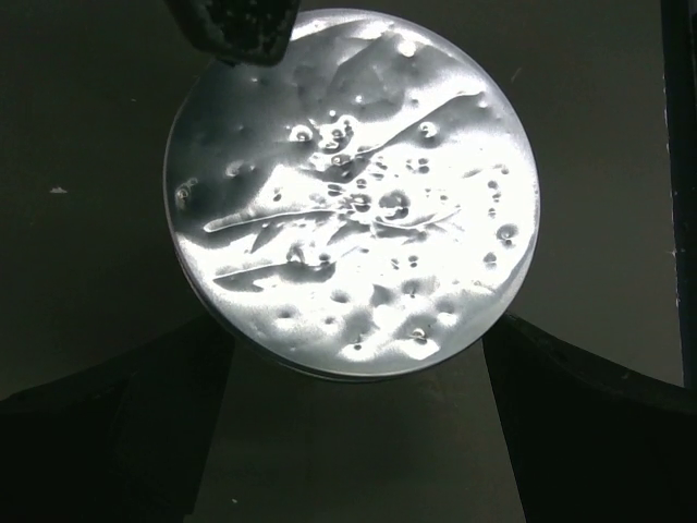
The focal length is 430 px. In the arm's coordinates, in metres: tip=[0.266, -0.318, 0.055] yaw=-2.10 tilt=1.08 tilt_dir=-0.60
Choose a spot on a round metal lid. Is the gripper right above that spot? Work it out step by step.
Round metal lid: pixel (352, 195)
Spot straight below the gripper: (356, 317)
Error right in the picture ≈ -0.008 m
Error up in the picture ≈ 0.020 m
Picture right, in the arm's axes = (cos(yaw), sin(yaw)) = (cos(-2.10), sin(-2.10)) = (-0.505, -0.863)
Picture up, in the arm's axes = (-sin(yaw), cos(yaw)) = (0.863, -0.505)
Move = error right · picture right + error up · picture up = -0.008 · (-0.505, -0.863) + 0.020 · (0.863, -0.505) = (0.021, -0.003) m
Goal = tip + move = (0.266, -0.318) + (0.021, -0.003) = (0.287, -0.321) m
Length of the move = √(0.021² + (-0.003)²) = 0.021 m
Lined up (within 0.02 m)? 0.021 ≥ 0.02, so no
